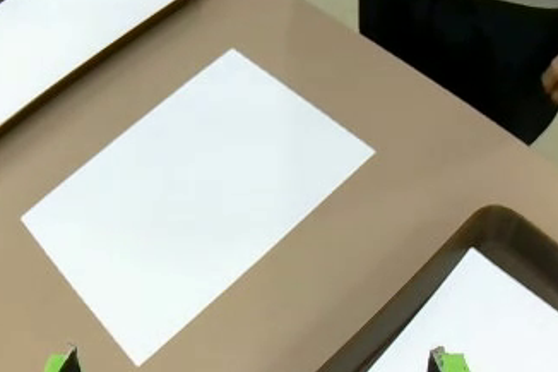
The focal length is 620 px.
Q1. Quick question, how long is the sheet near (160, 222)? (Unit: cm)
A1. about 29.2 centimeters

